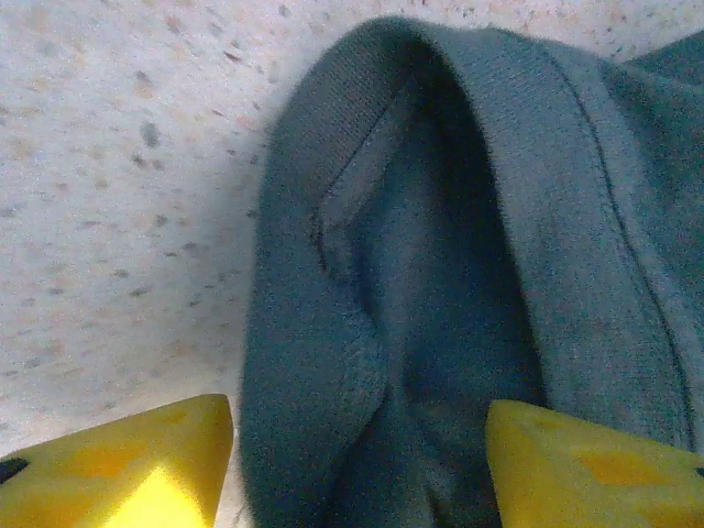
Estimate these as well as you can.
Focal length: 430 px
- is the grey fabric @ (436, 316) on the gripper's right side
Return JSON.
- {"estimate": true}
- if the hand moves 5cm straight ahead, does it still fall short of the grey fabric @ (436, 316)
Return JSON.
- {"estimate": false}
